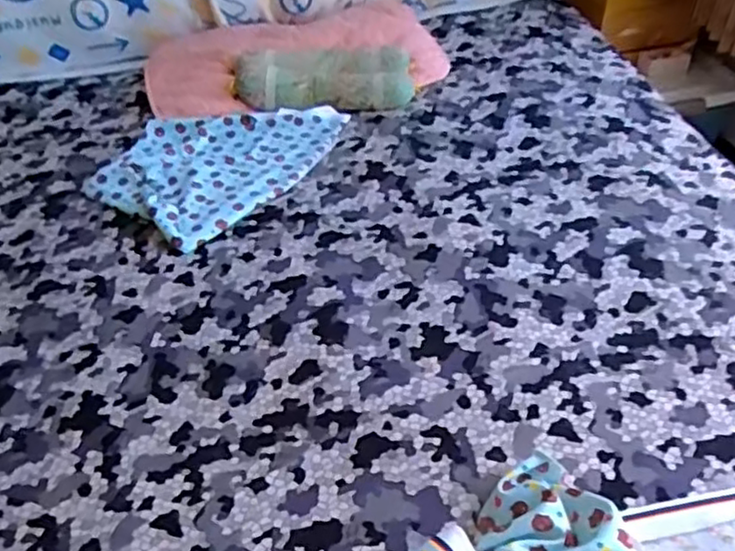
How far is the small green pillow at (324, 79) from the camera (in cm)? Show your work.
Edges: (233, 84), (412, 77)
Real size ~ 39.3 cm
Size in pixels = sqrt((412 - 233)**2 + (84 - 77)**2) = 179 px
Focal length ~ 680 px
Distance = focal length * real size / size in pixels = 680 * 39.3 / 179 = 149.3 cm
